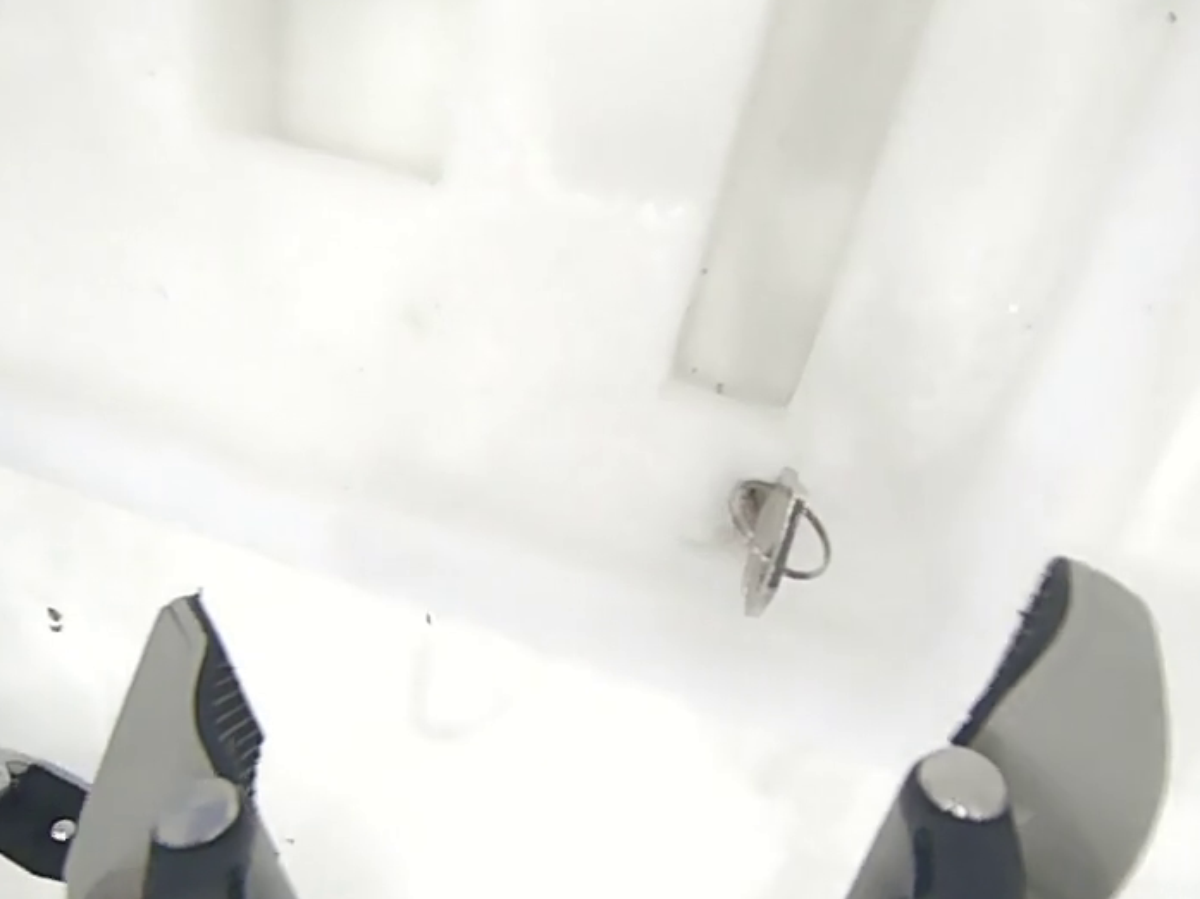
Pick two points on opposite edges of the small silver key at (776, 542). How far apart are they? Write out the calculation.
Real size ≈ 1.6 cm
Opposite edges: (744, 547), (827, 535)
Apparent size = √((827 - 744)² + (547 - 535)²) = 84 px
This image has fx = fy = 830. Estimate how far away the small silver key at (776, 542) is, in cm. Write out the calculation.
Depth = focal length × real size / apparent size = 830 × 1.6 / 84 = 15.8 cm
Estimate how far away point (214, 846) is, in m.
0.083
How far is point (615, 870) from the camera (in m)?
0.245
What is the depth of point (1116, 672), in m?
0.086
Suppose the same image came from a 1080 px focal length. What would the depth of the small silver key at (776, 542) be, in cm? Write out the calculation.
Depth = focal length × real size / apparent size = 1080 × 1.6 / 84 = 20.6 cm
